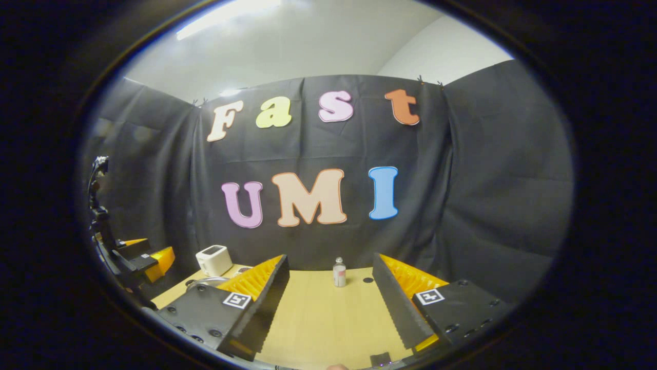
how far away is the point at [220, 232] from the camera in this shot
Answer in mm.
about 784 mm
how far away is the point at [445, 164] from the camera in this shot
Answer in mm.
about 759 mm
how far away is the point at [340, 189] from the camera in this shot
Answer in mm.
about 809 mm
